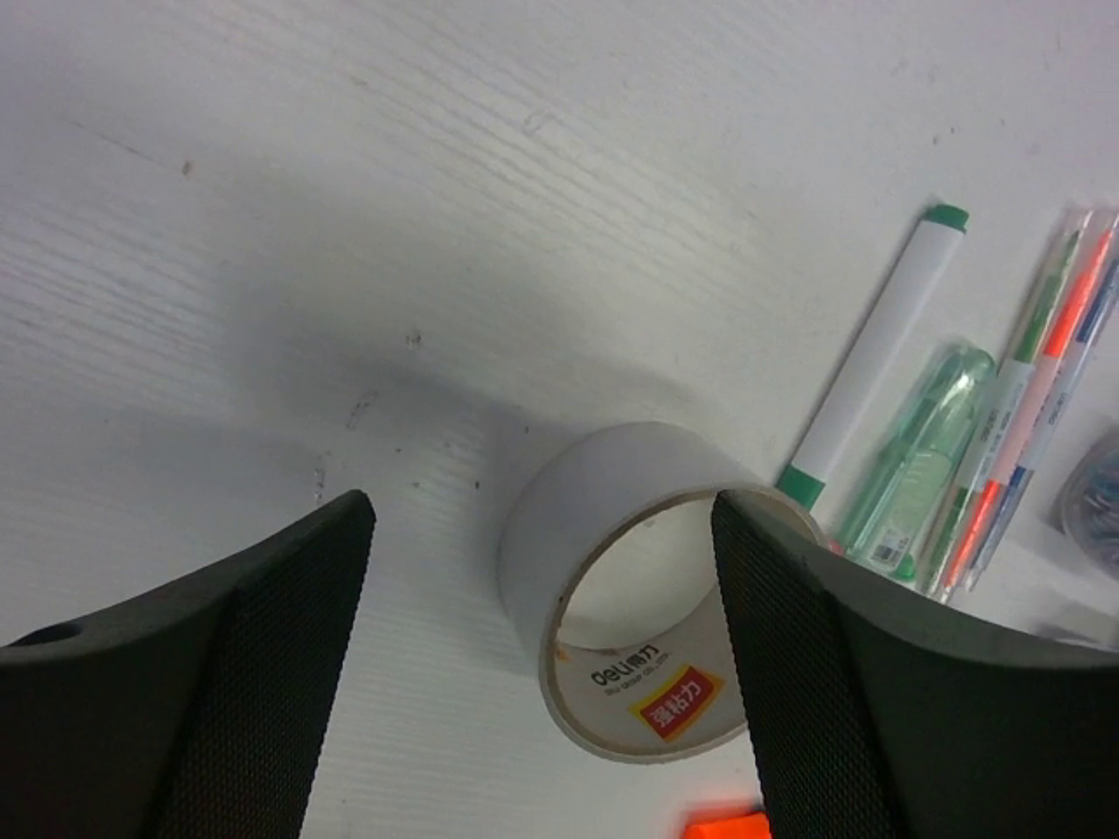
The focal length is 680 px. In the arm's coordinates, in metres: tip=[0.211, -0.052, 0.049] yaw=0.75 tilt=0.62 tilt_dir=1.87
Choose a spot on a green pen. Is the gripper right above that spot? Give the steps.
Green pen: pixel (1016, 371)
Going straight down, the gripper lands at: (489, 467)
Gap right in the picture: about 0.188 m
Gap up in the picture: about 0.017 m
Picture right, in the arm's axes = (cos(yaw), sin(yaw)) = (cos(0.75), sin(0.75)) = (0.732, 0.682)
Picture up, in the arm's axes = (-sin(yaw), cos(yaw)) = (-0.682, 0.732)
Move = gap right * picture right + gap up * picture up = 0.188 * (0.732, 0.682) + 0.017 * (-0.682, 0.732) = (0.126, 0.141) m
Goal = tip + move = (0.211, -0.052) + (0.126, 0.141) = (0.337, 0.089) m
Length of the move = sqrt(0.126^2 + 0.141^2) = 0.189 m
Lined up (within 0.02 m)? 0.189 >= 0.02, so no
